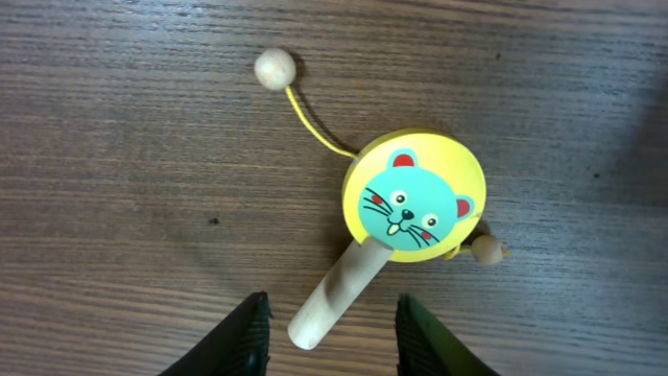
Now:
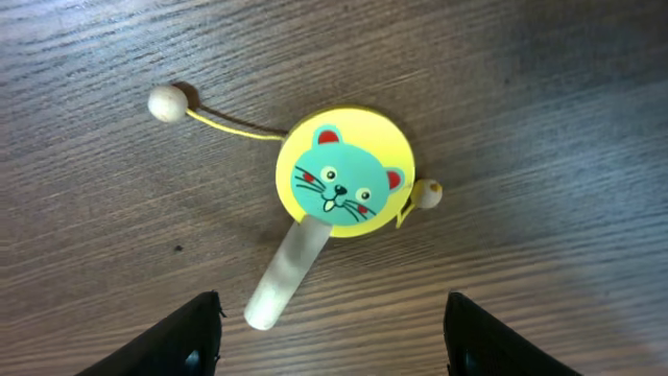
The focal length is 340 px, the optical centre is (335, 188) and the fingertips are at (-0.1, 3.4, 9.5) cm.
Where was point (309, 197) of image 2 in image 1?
[374, 220]
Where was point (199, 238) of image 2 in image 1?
[242, 219]
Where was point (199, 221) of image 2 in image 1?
[251, 202]
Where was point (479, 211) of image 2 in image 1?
[514, 280]
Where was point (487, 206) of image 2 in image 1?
[524, 278]
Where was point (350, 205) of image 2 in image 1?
[414, 230]
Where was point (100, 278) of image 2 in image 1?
[113, 223]
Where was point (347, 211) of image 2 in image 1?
[410, 236]
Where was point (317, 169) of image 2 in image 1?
[388, 192]
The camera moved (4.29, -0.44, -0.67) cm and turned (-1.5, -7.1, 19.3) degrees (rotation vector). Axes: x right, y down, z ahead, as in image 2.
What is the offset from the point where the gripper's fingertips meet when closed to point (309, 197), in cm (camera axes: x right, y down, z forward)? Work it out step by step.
Match in image 1: (374, 220)
Lens distortion: small
Without the rotation = (374, 220) rotated by (1.5, 7.1, -19.3) degrees = (424, 190)
Shift in x = 424 − 309 = 115 px
Pixels from centre = 424 − 335 = 89 px
Depth = (focal length × move right − pixels from centre × move ahead) / shift = (340 × 4.29 − 89 × (-0.67)) / 115 = (1458.6 − (-59.63)) / 115 = 1518.23 / 115 = 13.2 cm
Right of the camera = (x − centre x) × depth / focal length = (309 − 335) × 13.2 / 340 = -1.0 cm
Down from the camera = (y − centre y) × depth / focal length = (197 − 188) × 13.2 / 340 = 0.3 cm
From the fingertips = (right, down, depth) − fingertips = (-1.0, 0.3, 13.2) − (-0.1, 3.4, 9.5) = (-0.9, -3.1, 3.7) cm
Between the fingers? no
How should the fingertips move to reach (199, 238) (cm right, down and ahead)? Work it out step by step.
Match in image 1: (242, 219)
Lens distortion: small
Without the rotation = (242, 219) rotated by (1.5, 7.1, -19.3) degrees = (299, 231)
Shift in x = 299 − 199 = 100 px
Pixels from centre = 299 − 335 = -36 px
Depth = (focal length × move right − pixels from centre × move ahead) / shift = (340 × 4.29 − (-36) × (-0.67)) / 100 = (1458.6 − 24.12) / 100 = 1434.48 / 100 = 14.3 cm
Right of the camera = (x − centre x) × depth / focal length = (199 − 335) × 14.3 / 340 = -5.7 cm
Down from the camera = (y − centre y) × depth / focal length = (238 − 188) × 14.3 / 340 = 2.1 cm
From the fingertips = (right, down, depth) − fingertips = (-5.7, 2.1, 14.3) − (-0.1, 3.4, 9.5) = (-5.6, -1.3, 4.8) cm
Between the fingers? no
